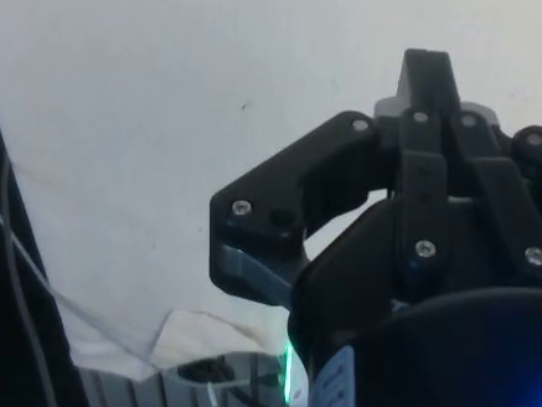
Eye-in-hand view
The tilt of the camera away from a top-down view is 45°.
